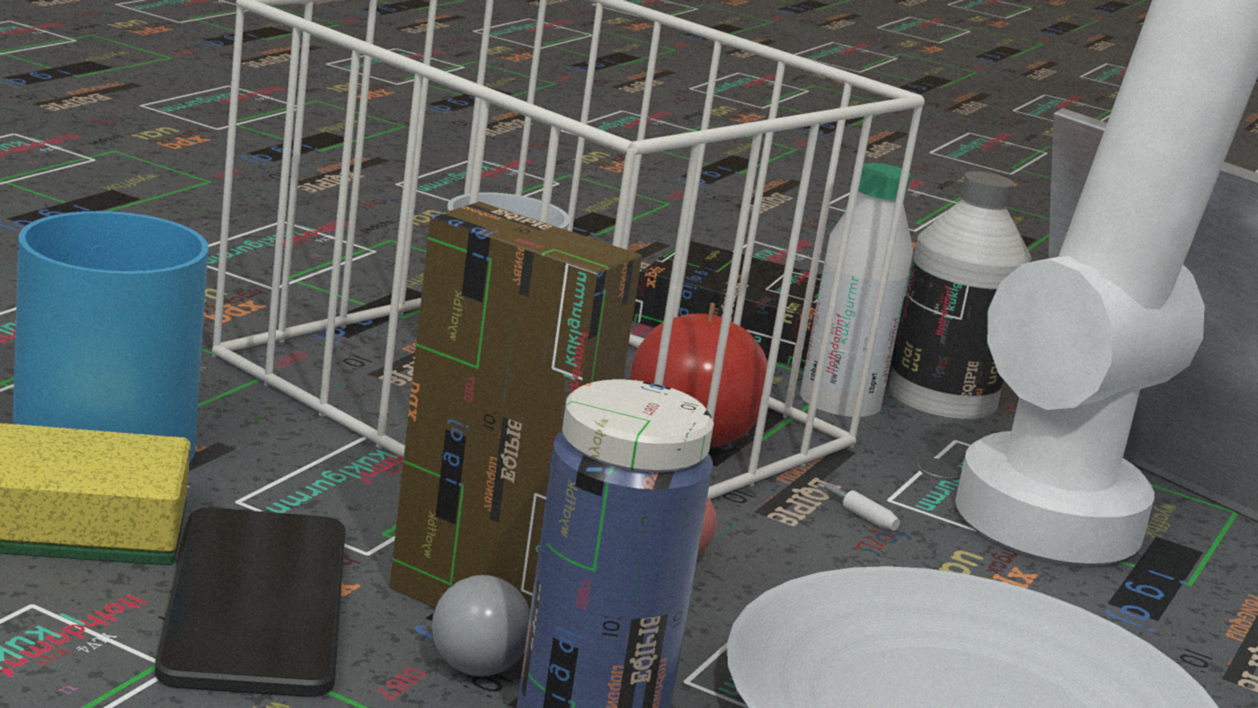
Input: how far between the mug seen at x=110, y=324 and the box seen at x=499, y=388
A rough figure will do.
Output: about 8in
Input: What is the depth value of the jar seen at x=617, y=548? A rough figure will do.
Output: about 30in
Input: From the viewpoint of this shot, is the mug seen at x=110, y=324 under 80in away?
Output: yes
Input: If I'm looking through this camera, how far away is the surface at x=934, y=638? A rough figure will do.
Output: about 37in
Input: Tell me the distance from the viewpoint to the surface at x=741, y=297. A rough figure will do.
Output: about 46in
